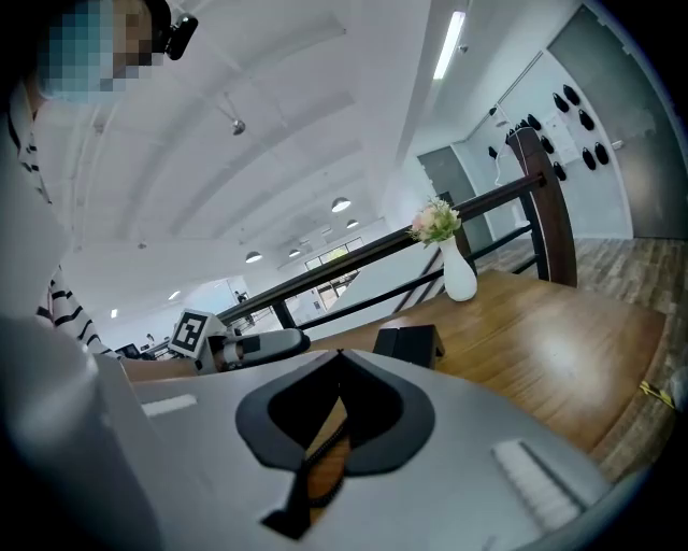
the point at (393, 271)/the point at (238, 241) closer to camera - the point at (393, 271)
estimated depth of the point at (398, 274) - 7 feet
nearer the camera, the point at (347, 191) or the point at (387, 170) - the point at (387, 170)
